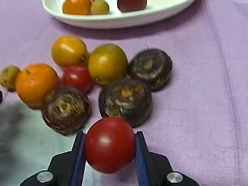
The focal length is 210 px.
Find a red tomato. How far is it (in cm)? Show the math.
Position in the image: (109, 145)
Edge pixels: (84, 145), (135, 145)
Size in the image = 135 - 84 = 51 px
Actual size ~ 2.7 cm
Distance from the camera = focal length * actual size / size in the image = 210 * 2.7 / 51 = 11.1 cm
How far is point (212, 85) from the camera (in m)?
0.179
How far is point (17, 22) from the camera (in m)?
0.341
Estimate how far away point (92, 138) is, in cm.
10.6
